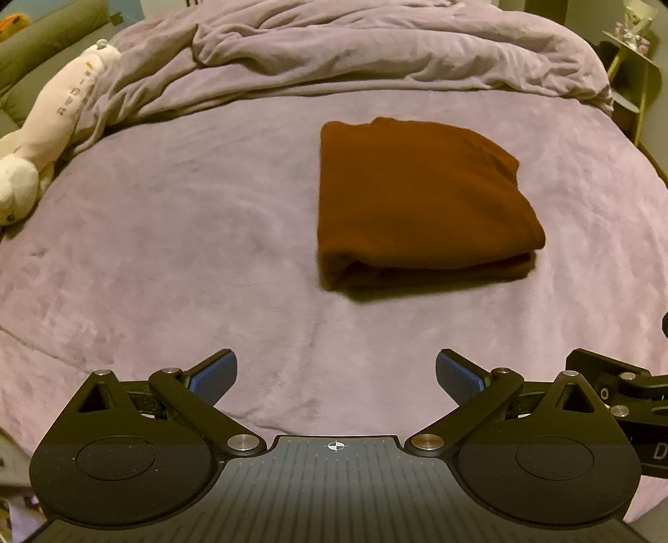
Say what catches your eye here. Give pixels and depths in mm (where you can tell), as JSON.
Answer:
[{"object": "long white plush toy", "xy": [50, 125]}, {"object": "purple bedspread", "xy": [167, 251], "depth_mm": 343}, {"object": "bunched purple duvet", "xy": [376, 50], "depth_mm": 496}, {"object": "rust-brown garment", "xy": [418, 201], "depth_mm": 272}]

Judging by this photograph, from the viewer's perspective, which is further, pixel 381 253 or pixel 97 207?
pixel 97 207

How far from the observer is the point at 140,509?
0.120 feet

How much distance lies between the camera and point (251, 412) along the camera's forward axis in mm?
233

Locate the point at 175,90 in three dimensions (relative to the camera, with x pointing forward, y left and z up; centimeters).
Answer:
(55.1, 36.1, 42.2)

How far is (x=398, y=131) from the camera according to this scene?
355mm

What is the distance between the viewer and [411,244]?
256 millimetres

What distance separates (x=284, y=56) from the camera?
50.7 cm

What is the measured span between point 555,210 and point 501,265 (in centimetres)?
16.2

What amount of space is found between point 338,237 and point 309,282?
0.06 meters

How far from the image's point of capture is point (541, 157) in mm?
392

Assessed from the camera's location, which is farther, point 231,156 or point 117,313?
point 231,156

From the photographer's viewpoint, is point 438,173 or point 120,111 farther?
point 120,111

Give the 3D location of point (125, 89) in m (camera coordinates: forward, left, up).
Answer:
(0.517, 0.493, 0.441)

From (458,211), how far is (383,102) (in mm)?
348

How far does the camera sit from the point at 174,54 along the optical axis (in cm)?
53.9

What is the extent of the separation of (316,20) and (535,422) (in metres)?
0.95

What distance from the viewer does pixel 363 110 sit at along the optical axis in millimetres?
488
